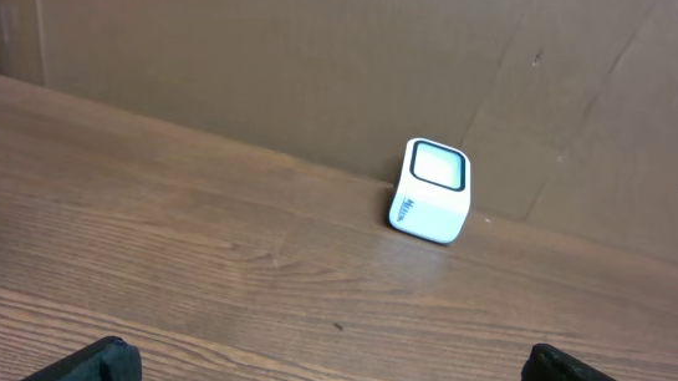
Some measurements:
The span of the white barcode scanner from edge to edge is nine centimetres.
